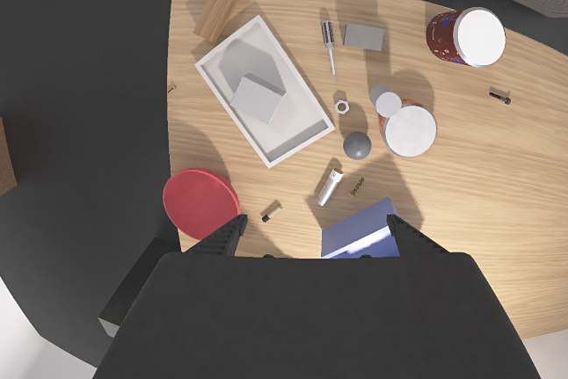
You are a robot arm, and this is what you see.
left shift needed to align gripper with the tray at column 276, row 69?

yes

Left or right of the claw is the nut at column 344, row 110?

right

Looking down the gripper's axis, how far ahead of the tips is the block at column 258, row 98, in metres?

0.261 metres

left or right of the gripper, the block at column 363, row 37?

right

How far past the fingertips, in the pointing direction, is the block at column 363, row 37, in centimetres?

26.0 centimetres

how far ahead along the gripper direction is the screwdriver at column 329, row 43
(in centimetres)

28.4 centimetres

